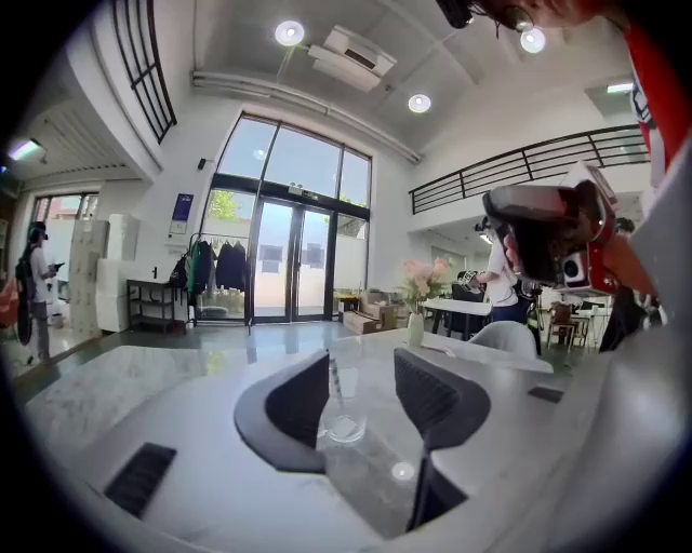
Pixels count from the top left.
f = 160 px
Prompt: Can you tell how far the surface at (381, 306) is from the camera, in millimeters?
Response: 2974 millimeters

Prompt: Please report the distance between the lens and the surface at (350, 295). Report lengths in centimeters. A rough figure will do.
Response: 355 centimeters

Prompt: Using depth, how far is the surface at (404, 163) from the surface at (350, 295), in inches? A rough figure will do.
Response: 171 inches

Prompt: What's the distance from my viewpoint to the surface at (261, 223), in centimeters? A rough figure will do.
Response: 289 centimeters

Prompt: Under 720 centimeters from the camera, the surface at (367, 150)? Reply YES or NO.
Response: YES

